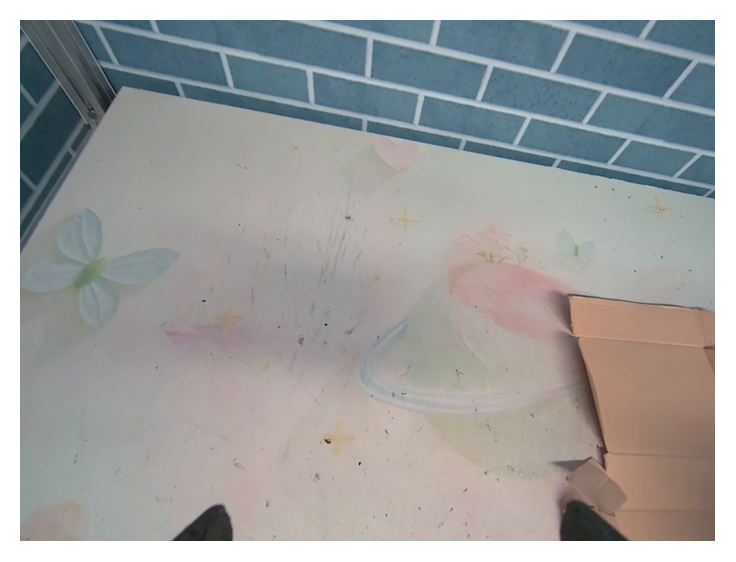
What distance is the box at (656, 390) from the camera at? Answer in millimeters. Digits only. 328
